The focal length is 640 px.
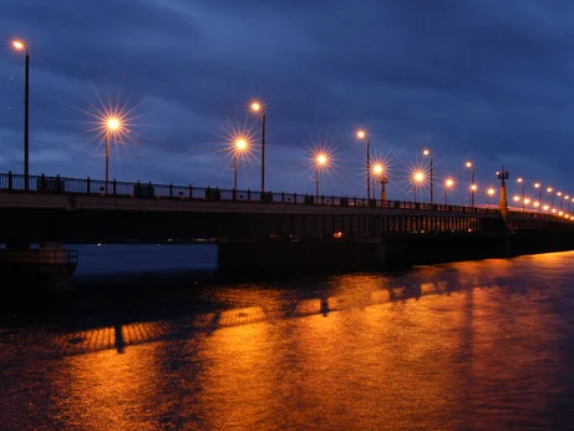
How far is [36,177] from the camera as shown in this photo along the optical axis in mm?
39981

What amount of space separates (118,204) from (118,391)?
29.6 m

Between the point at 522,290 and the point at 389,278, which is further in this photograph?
the point at 389,278

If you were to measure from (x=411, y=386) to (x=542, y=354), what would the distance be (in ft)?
23.1

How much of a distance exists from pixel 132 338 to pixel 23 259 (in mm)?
22309

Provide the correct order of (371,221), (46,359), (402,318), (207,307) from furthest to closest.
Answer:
(371,221) > (207,307) > (402,318) > (46,359)

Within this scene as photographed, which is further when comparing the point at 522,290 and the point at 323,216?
the point at 323,216

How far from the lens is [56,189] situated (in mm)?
40820

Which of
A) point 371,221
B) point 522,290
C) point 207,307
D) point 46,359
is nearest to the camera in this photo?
point 46,359

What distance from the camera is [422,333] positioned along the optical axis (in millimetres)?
25277

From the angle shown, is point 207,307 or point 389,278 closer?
point 207,307

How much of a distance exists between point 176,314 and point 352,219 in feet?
137

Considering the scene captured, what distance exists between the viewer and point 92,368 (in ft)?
62.2

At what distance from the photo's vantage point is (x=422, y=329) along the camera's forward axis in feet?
86.3

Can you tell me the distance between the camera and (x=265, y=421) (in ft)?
43.1

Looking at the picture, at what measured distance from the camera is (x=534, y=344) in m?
22.8

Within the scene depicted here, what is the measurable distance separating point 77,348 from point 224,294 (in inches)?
855

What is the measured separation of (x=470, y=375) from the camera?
57.2 ft

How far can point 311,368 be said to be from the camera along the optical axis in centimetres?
1860

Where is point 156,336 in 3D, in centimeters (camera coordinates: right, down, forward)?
(-513, 477, 2537)

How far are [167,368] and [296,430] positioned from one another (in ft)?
23.9

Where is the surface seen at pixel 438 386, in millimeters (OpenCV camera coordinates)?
(3840, 4331, 16103)

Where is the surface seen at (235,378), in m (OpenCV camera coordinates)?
(-1.37, 4.38, 17.31)
